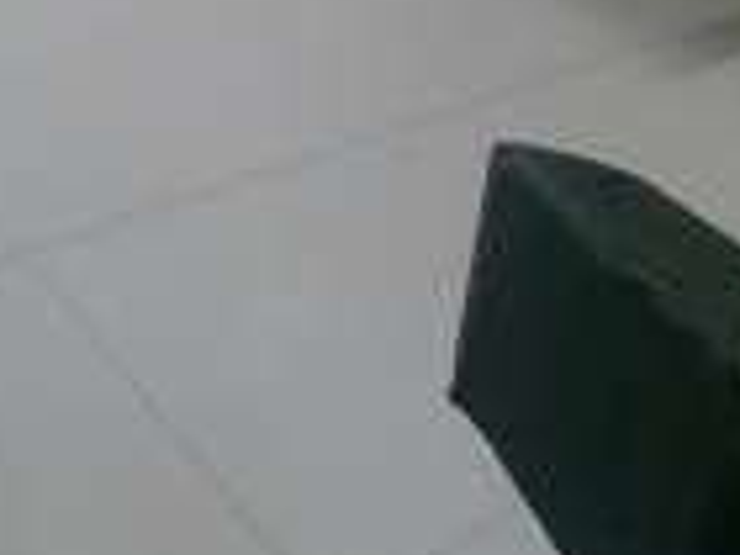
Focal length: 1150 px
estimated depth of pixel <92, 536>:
173 millimeters.
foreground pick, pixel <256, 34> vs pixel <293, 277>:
Pixel <293, 277>.
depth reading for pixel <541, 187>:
112 millimeters.
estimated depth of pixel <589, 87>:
315 millimeters.
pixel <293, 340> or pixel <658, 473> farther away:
Pixel <293, 340>.
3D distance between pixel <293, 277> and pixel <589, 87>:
117 millimeters.
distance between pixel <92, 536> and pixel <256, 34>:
164 millimeters.
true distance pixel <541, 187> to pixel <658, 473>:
30 millimeters.
